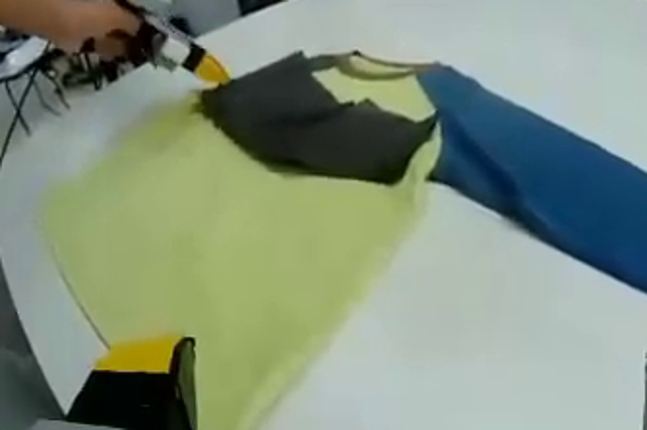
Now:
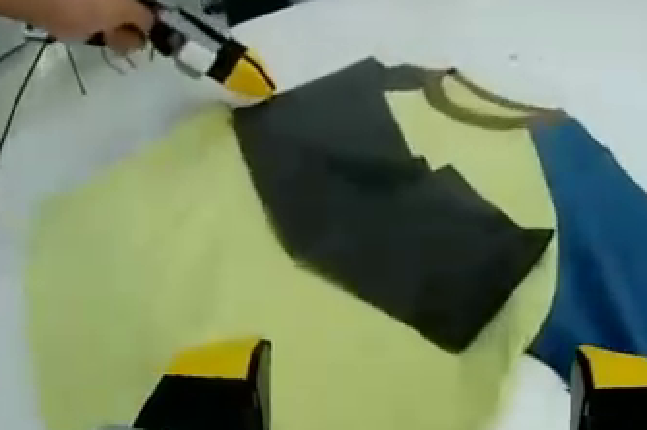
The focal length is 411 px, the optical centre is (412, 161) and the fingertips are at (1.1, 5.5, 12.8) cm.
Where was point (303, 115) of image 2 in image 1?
[257, 89]
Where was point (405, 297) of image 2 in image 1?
[351, 166]
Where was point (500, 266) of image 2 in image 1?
[406, 141]
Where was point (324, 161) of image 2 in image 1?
[279, 111]
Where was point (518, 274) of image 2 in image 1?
[418, 142]
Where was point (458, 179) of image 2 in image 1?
[370, 105]
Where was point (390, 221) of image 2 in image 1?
[331, 135]
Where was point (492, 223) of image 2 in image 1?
[397, 122]
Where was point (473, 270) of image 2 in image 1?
[390, 144]
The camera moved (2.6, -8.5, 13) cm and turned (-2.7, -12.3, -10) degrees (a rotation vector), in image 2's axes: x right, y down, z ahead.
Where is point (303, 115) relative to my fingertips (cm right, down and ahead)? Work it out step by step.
In image 1: (257, 89)
Lens distortion: too large to triangulate
Depth ≈ 34.9 cm
Right of the camera ≈ -9.6 cm
Down from the camera ≈ -4.1 cm
Offset = (right, down, depth) − fingertips = (-9.6, -4.1, 34.9) − (1.1, 5.5, 12.8) = (-10.7, -9.6, 22.1) cm
Would closing now pinch that exact spot? no
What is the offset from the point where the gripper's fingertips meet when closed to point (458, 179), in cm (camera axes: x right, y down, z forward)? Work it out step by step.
In image 1: (370, 105)
Lens distortion: small
Corrected for the turn = (370, 105) rotated by (2.7, 12.3, 10) degrees = (470, 86)
Shift in y = 86 − 179 = -93 px
Pixels from centre = 86 − 161 = -75 px
Depth = (focal length × move down − pixels from centre × move ahead) ÷ shift = (411 × (-8.5) − (-75) × 13) ÷ (-93) = (-3493.5 − (-975)) ÷ (-93) = -2518.5 ÷ (-93) = 27.1 cm
Right of the camera = (x − centre x) × depth ÷ focal length = (458 − 412) × 27.1 ÷ 411 = 3.0 cm
Down from the camera = (y − centre y) × depth ÷ focal length = (179 − 161) × 27.1 ÷ 411 = 1.2 cm
Offset = (right, down, depth) − fingertips = (3.0, 1.2, 27.1) − (1.1, 5.5, 12.8) = (1.9, -4.3, 14.3) cm
Would closing now pinch that exact spot? no
